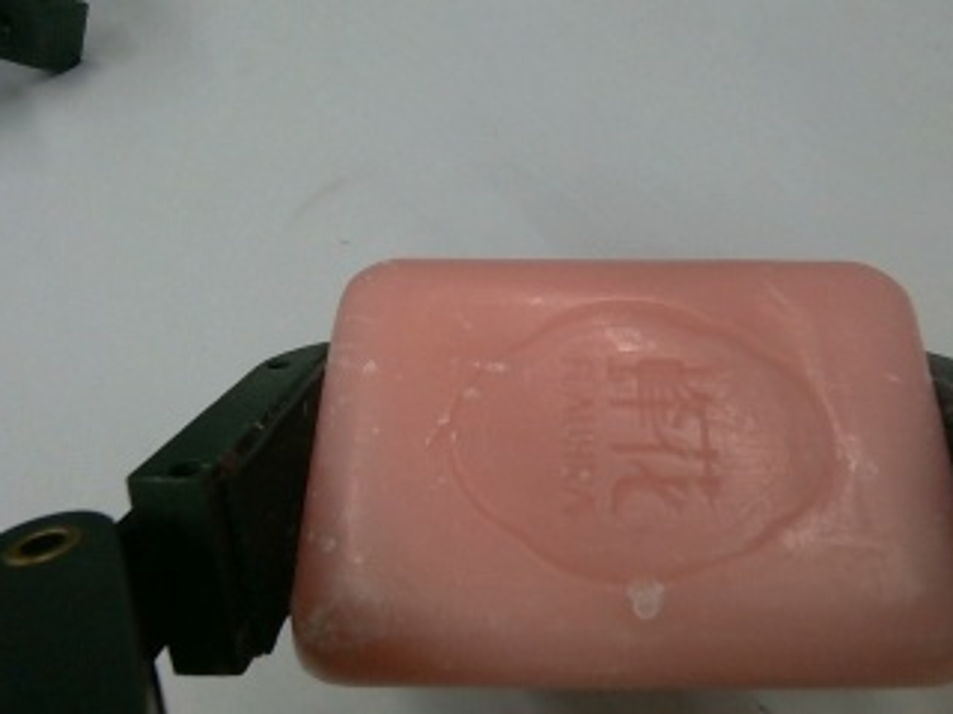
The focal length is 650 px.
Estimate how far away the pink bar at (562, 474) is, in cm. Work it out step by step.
Actual size ≈ 7.4 cm
Edge pixels: (314, 474), (948, 474)
Apparent size = 948 − 314 = 634 px
Distance from the camera = focal length × actual size / apparent size = 650 × 7.4 / 634 = 7.6 cm
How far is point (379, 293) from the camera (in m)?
0.083
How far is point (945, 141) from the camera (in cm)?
17.1
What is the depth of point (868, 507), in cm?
7.2
